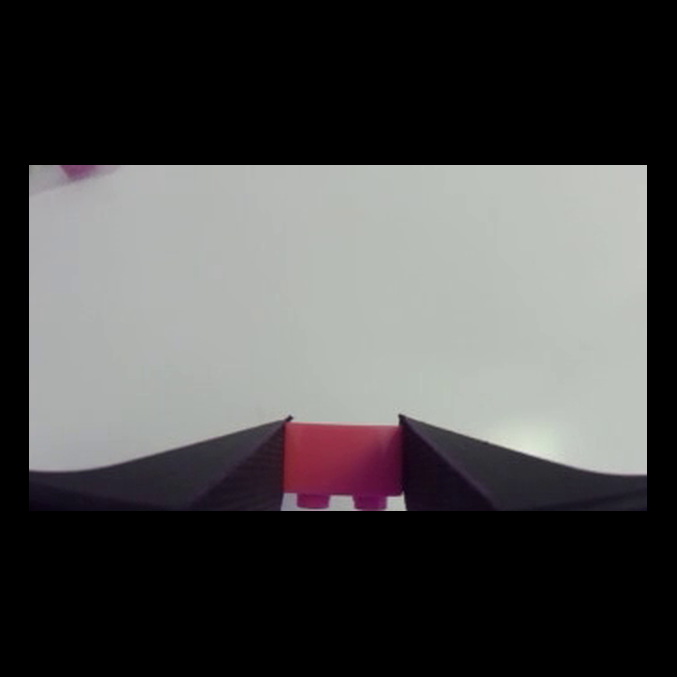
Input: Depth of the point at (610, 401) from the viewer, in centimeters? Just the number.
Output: 19.8
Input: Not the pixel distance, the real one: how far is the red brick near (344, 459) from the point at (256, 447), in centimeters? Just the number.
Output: 4.0
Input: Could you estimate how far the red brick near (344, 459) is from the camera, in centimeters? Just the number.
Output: 11.2
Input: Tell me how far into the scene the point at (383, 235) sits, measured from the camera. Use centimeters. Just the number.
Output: 25.6
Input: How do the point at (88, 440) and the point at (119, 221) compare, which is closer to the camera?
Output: point at (88, 440)
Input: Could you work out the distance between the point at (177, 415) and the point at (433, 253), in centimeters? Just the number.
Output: 18.0
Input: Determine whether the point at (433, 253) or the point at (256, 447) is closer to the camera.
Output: point at (256, 447)
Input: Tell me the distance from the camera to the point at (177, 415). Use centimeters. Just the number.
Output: 20.3
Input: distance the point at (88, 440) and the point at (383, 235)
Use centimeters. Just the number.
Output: 22.2
